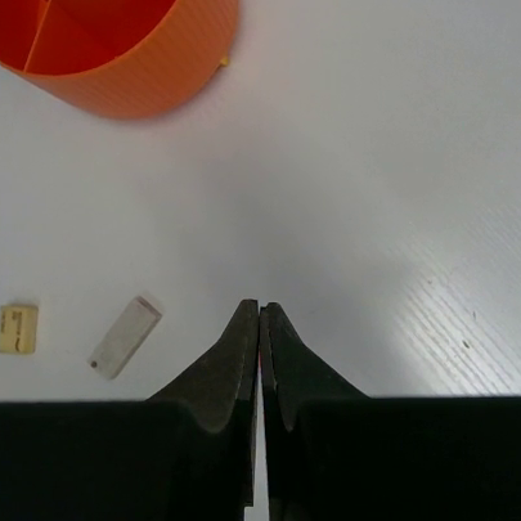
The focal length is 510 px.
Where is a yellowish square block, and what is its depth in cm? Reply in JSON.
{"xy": [19, 318], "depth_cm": 34.5}
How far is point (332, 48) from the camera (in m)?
0.327
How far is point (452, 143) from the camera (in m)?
0.305
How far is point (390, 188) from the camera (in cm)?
31.0
